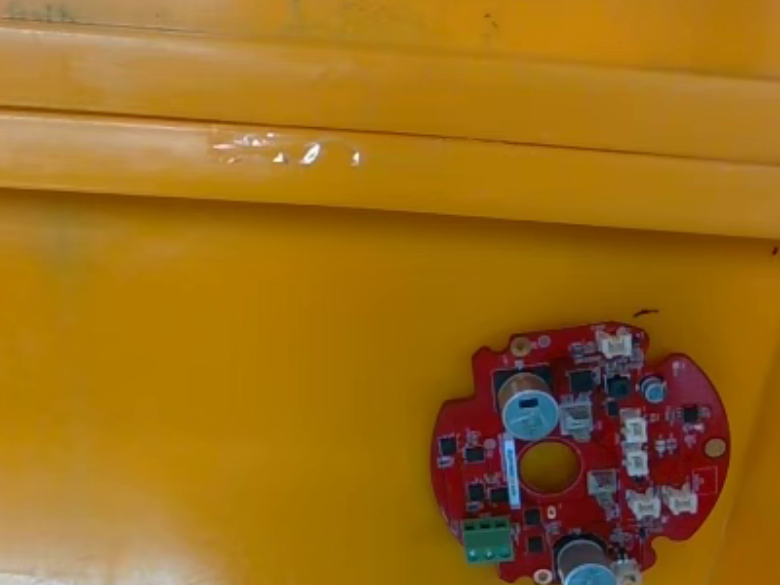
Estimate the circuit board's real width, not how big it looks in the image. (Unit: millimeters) Looks like 86 mm.
